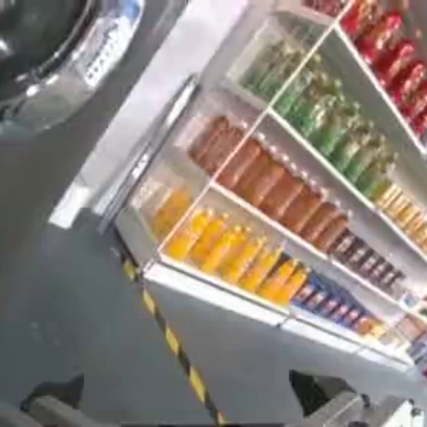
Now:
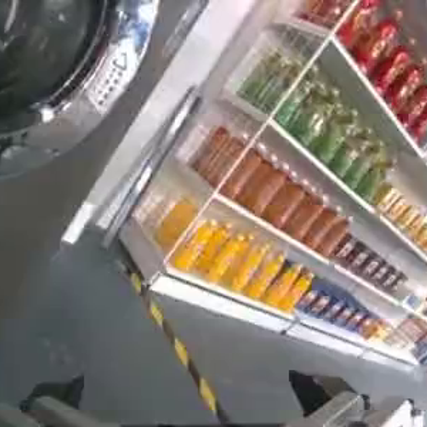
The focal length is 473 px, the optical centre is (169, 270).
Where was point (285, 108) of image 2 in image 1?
[285, 98]
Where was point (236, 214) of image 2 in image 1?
[233, 204]
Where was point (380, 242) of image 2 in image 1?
[379, 239]
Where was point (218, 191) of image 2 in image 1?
[215, 180]
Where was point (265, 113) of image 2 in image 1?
[265, 102]
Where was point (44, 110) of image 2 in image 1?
[31, 82]
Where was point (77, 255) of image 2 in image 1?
[71, 241]
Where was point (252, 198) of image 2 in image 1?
[250, 189]
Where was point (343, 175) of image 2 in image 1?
[343, 169]
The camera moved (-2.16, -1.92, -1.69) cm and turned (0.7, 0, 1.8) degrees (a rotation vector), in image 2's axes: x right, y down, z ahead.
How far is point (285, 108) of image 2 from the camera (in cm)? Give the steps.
In image 1: (285, 98)
Lens distortion: small
Without the rotation = (285, 98) rotated by (-0.7, 0, -1.8) degrees = (279, 101)
Shift in y = 101 - 108 = -7 px, too small to triangulate
Depth ≈ 156.1 cm
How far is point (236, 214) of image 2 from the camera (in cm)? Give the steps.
In image 1: (233, 204)
Lens distortion: small
Without the rotation = (233, 204) rotated by (-0.7, 0, -1.8) degrees = (231, 208)
Shift in y = 208 - 214 = -6 px, too small to triangulate
Depth ≈ 184.9 cm
